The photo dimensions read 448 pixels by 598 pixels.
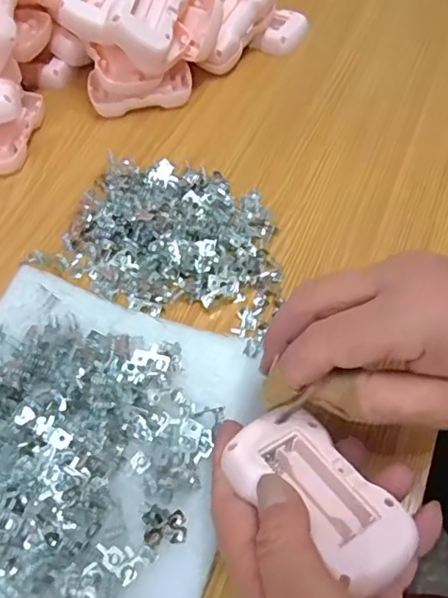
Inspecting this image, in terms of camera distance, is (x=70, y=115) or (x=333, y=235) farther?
(x=70, y=115)

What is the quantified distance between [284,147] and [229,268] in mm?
144

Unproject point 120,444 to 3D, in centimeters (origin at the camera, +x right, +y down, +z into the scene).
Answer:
(-5.5, 7.7, 28.3)

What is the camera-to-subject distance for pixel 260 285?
35.0 centimetres

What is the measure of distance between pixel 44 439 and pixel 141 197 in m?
0.180

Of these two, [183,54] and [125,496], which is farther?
[183,54]

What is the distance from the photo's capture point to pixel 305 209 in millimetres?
393

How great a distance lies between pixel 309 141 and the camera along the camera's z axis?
17.36 inches

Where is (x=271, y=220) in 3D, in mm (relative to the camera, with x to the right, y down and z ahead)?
(34, -57, 384)

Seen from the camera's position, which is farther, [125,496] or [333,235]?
[333,235]

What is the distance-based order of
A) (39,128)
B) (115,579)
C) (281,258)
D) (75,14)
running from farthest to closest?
(39,128)
(75,14)
(281,258)
(115,579)

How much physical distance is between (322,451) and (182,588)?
0.092m

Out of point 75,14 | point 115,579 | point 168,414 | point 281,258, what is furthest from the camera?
point 75,14

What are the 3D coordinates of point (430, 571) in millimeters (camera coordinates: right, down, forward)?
(356, 470, 938)

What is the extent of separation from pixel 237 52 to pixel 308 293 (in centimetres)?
31.7

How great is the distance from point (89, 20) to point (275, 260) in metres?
0.244

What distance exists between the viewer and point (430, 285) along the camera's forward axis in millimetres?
219

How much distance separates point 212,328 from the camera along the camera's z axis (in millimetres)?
341

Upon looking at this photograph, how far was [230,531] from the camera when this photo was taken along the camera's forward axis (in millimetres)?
236

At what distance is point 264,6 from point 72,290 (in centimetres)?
31.7

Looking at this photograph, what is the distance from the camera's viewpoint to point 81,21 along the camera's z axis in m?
0.415

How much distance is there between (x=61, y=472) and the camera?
0.884ft

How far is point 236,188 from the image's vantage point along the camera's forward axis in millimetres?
411
